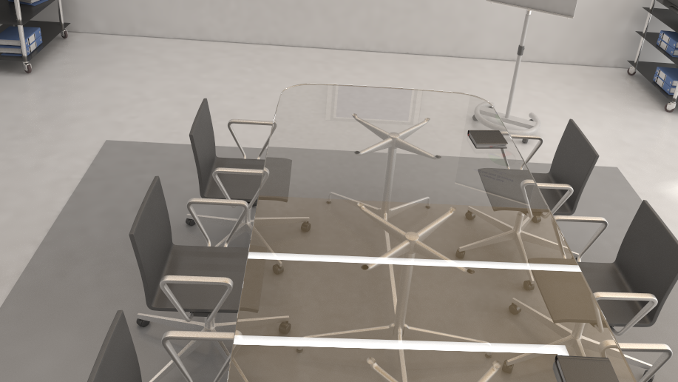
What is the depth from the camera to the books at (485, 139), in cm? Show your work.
Edge pixels: (469, 139), (506, 139)
Physical span across the view ≈ 20.2 cm
Apparent span = 506 − 469 = 37 px
Focal length ≈ 660 px
Depth = focal length × physical span / apparent span = 660 × 20.2 / 37 = 360.3 cm
